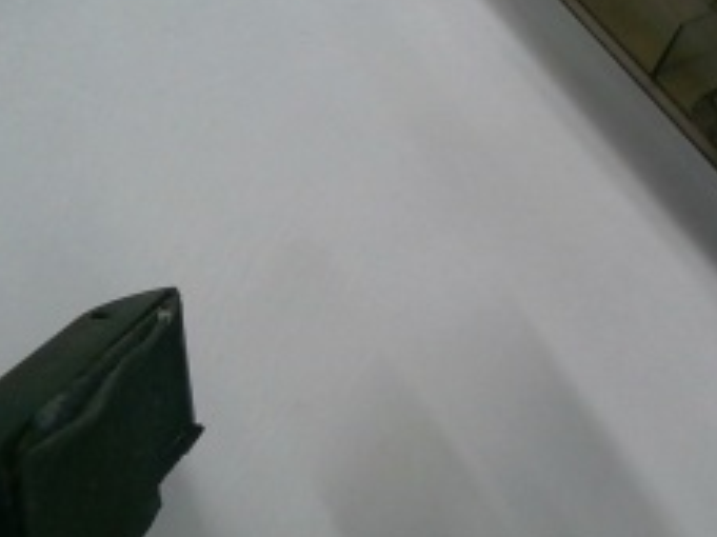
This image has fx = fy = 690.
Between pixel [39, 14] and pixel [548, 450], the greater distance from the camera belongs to pixel [39, 14].
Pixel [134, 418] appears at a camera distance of 0.080 metres.
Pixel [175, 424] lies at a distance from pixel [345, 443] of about 0.050 metres.
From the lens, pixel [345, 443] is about 0.133 metres away.
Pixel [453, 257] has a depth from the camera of 0.152 metres.
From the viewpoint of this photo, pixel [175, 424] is 0.090 metres away.
